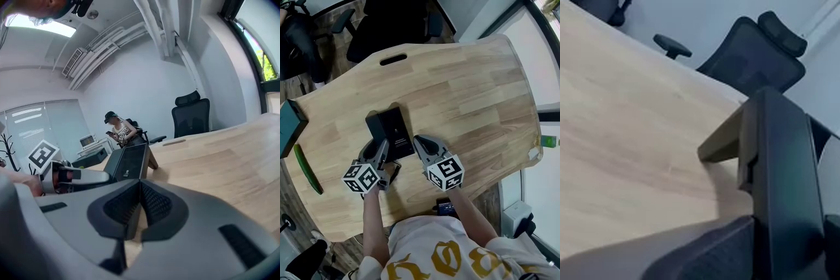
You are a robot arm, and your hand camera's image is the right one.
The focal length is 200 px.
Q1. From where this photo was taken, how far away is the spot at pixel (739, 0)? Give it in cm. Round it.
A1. 137 centimeters or so.

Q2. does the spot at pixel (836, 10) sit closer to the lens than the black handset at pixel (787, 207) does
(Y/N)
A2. N.

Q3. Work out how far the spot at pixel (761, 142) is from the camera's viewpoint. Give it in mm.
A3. Roughly 105 millimeters from the viewpoint.

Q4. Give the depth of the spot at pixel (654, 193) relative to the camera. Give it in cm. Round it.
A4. Approximately 15 centimeters.

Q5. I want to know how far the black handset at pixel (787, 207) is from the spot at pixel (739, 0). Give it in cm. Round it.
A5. Estimated: 173 centimeters.

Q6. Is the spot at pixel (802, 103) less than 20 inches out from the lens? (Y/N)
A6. N.

